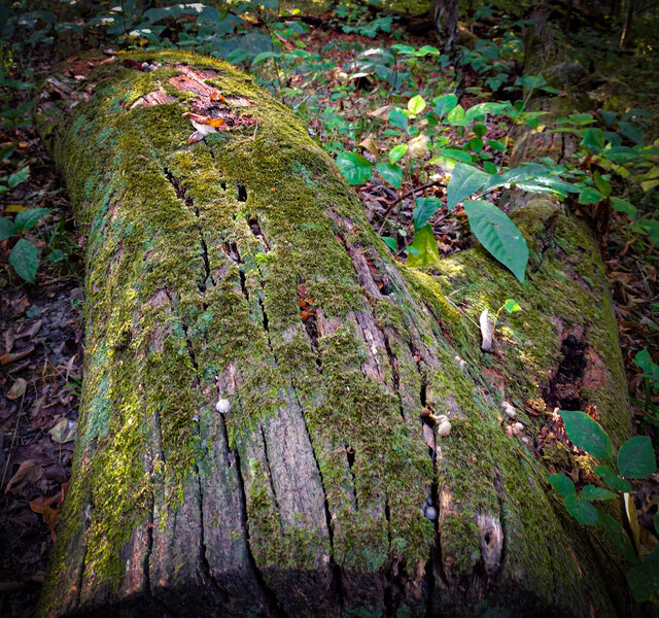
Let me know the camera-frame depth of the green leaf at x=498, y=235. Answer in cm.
58
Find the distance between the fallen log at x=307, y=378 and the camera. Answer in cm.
43
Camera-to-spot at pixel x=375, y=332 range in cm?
47
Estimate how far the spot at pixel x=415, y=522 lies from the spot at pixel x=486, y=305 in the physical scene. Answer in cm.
38
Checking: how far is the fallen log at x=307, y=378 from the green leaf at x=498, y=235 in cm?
32
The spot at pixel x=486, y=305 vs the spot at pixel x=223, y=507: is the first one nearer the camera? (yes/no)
no
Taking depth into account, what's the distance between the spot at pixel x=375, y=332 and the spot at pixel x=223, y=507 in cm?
21
